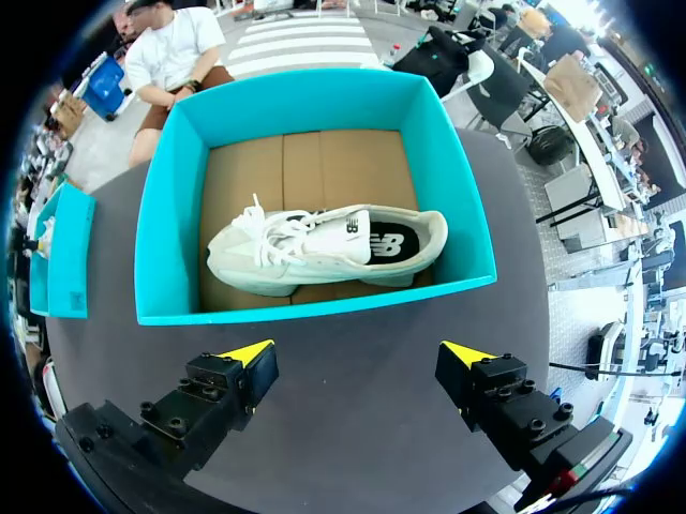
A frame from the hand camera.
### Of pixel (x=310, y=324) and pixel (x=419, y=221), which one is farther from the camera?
The more distant is pixel (x=310, y=324).

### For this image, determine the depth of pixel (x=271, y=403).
I'd estimate 0.272 metres.

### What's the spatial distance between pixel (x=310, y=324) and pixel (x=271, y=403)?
Looks like 0.141 metres.

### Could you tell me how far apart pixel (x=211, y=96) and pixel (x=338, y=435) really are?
That's roughly 0.536 metres.

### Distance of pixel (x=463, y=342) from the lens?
Close to 0.328 metres.

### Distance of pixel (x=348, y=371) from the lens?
Roughly 0.297 metres from the viewpoint.

